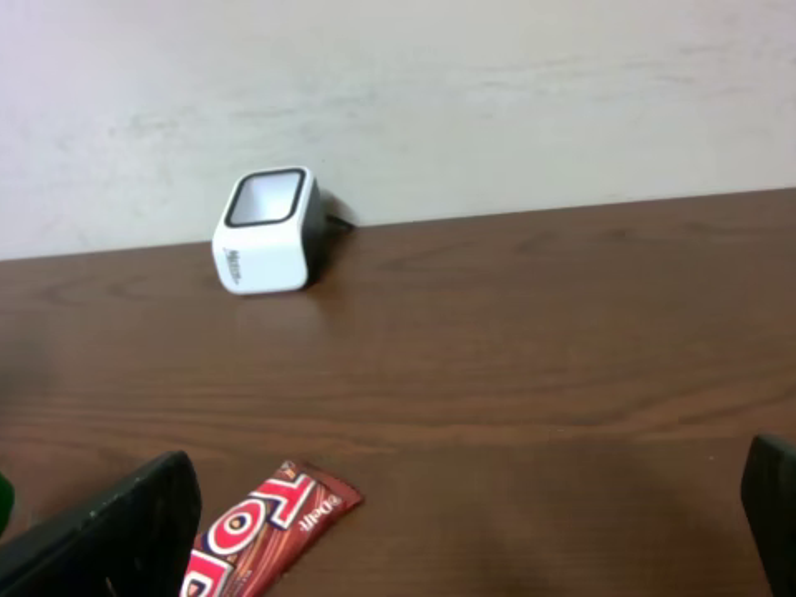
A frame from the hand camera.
measured fingertip distance to the white cube scanner ... 41.6 cm
